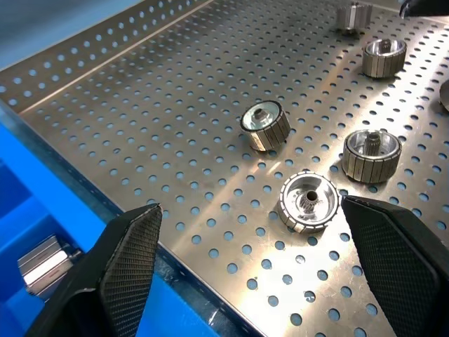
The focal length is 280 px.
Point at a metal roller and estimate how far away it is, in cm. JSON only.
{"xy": [372, 151], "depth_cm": 20.1}
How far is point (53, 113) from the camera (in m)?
0.315
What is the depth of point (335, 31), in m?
0.348
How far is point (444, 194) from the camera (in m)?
0.207
